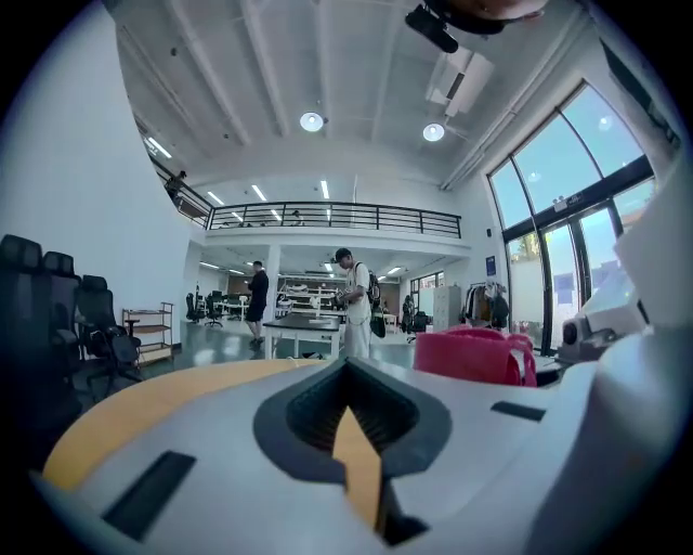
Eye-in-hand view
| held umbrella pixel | Not visible. |
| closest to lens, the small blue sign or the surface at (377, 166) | The small blue sign. |
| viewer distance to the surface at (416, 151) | 13 feet. |
